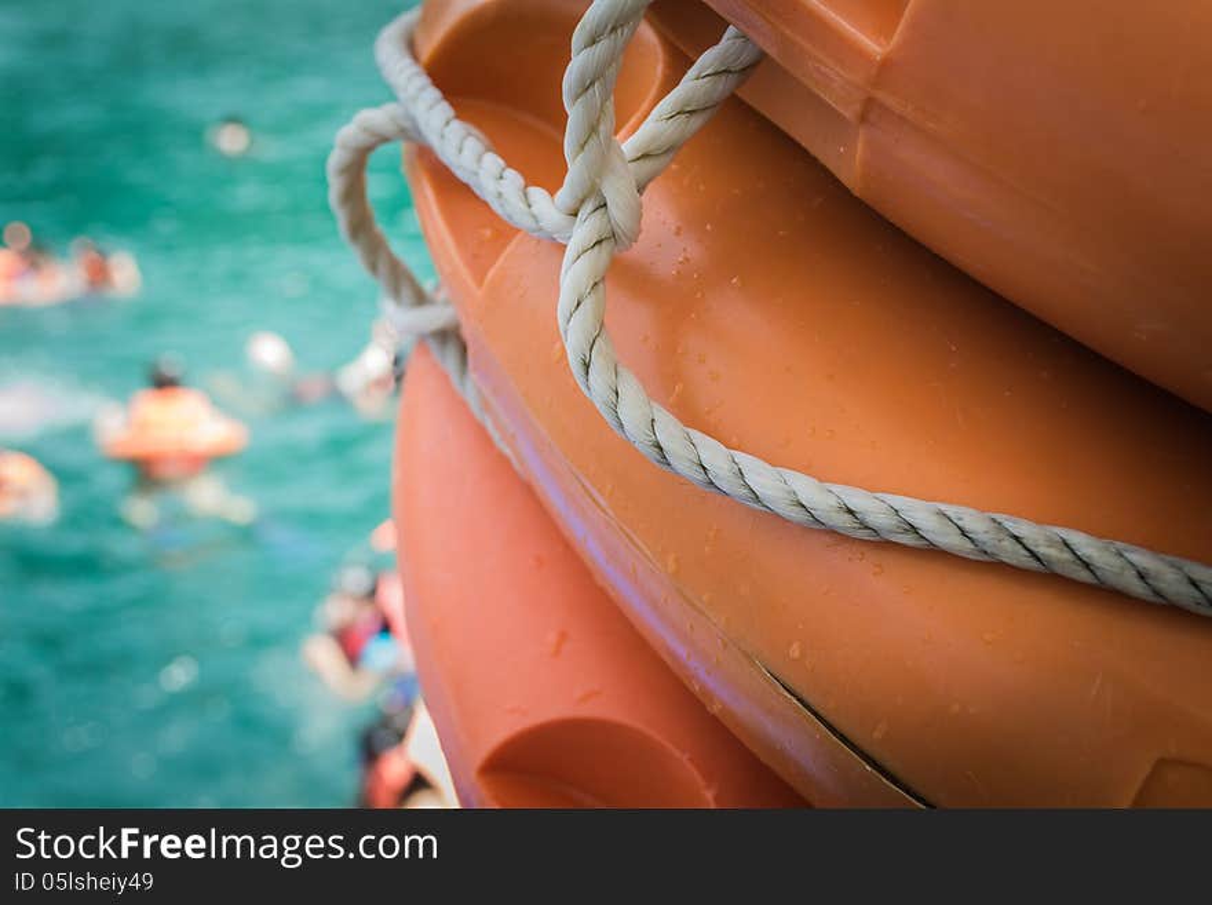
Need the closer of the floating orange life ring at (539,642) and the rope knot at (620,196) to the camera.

rope knot

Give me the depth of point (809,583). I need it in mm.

996

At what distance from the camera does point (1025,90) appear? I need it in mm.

896

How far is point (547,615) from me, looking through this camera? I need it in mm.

1209

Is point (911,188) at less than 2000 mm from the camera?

Yes.

